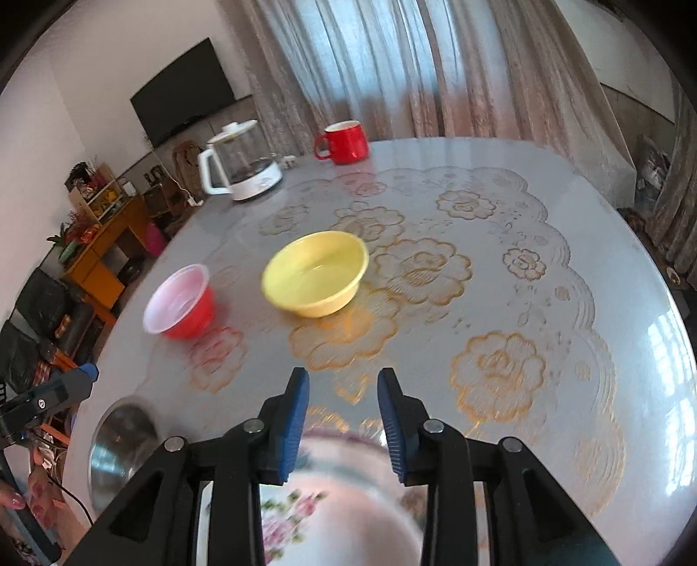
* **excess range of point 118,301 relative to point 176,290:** 176.9 centimeters
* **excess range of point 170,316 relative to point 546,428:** 18.0 centimeters
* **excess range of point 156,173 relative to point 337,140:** 138.3 centimeters
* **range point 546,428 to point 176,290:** 46.8 centimeters
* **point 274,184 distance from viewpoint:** 57.4 centimeters
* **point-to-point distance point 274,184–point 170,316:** 39.6 centimeters
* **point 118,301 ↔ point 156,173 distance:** 138.5 centimeters
